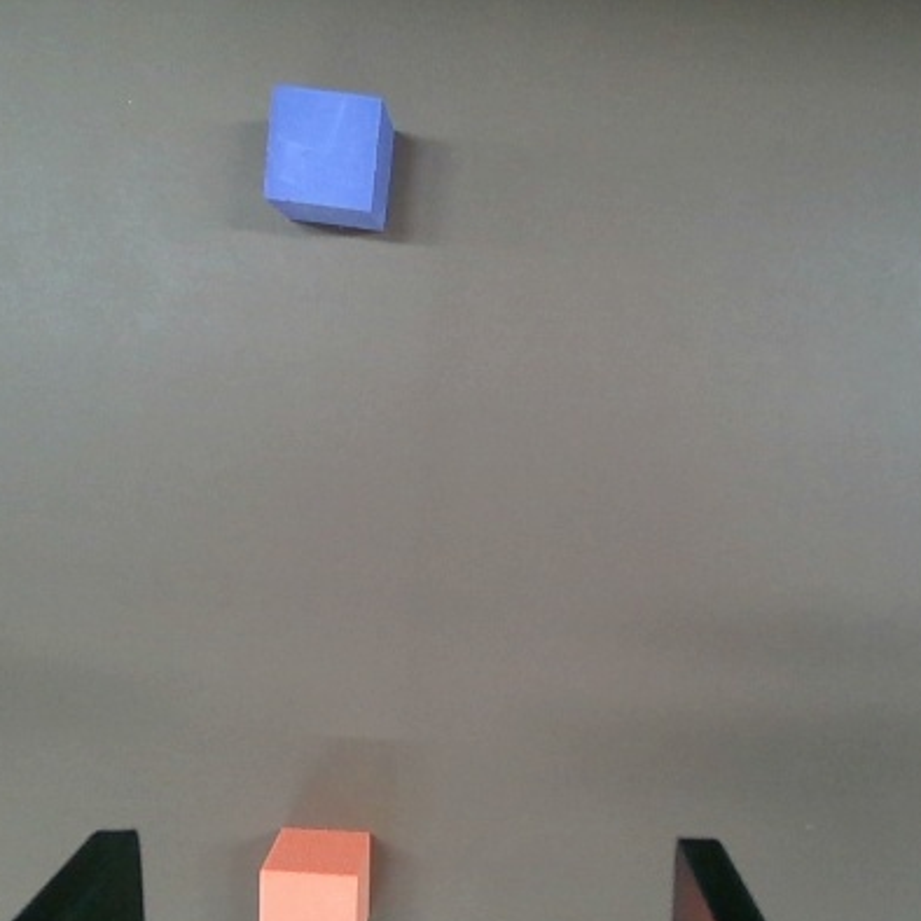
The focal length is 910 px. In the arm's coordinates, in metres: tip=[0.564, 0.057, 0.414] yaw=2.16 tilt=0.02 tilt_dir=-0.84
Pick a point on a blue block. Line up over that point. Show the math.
Blue block: pixel (326, 136)
Where the gripper would land: (466, 540)
Gap right in the picture ≈ -0.072 m
Gap up in the picture ≈ 0.230 m
Picture right, in the arm's axes = (cos(yaw), sin(yaw)) = (cos(2.16), sin(2.16)) = (-0.556, 0.831)
Picture up, in the arm's axes = (-sin(yaw), cos(yaw)) = (-0.831, -0.556)
Move = gap right × picture right + gap up × picture up = -0.072 × (-0.556, 0.831) + 0.230 × (-0.831, -0.556) = (-0.151, -0.188) m
Goal = tip + move = (0.564, 0.057) + (-0.151, -0.188) = (0.413, -0.131) m
Distance to move = √((-0.151)² + (-0.188)²) = 0.241 m
Lined up already (within 0.02 m)? 0.241 ≥ 0.02, so no
